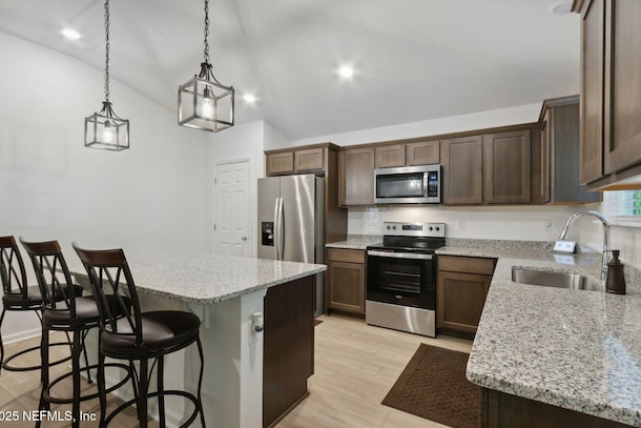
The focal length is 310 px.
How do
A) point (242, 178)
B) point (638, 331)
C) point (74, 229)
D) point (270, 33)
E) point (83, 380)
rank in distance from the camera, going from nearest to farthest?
point (638, 331) < point (83, 380) < point (270, 33) < point (74, 229) < point (242, 178)

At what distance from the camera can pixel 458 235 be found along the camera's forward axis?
373 centimetres

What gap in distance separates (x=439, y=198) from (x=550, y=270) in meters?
1.50

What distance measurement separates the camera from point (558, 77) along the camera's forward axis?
2.84 meters

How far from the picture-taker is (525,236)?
3.38 meters

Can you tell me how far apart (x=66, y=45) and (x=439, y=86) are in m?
4.08

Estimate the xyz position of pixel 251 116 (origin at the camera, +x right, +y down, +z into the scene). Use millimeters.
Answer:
(-1003, -1420, 4461)

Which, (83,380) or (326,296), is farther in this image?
(326,296)

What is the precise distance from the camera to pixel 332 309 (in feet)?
13.0

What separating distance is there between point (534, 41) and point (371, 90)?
1.51m

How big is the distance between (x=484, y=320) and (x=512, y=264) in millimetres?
1445

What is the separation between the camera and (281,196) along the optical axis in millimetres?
4070

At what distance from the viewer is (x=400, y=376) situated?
2483mm

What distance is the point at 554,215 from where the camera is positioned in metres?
3.25

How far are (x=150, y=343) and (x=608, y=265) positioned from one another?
2.15m

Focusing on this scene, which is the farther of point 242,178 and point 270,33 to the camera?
point 242,178

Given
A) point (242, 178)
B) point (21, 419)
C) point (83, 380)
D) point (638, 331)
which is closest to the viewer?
point (638, 331)

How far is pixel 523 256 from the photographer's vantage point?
2.90 metres

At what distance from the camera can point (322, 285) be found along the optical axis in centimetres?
396

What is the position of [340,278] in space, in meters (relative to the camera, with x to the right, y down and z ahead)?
(0.25, 0.80, 3.86)

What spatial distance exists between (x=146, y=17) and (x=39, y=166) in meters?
1.99

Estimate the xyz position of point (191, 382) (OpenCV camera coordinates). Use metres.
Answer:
(-0.73, 0.96, 1.76)
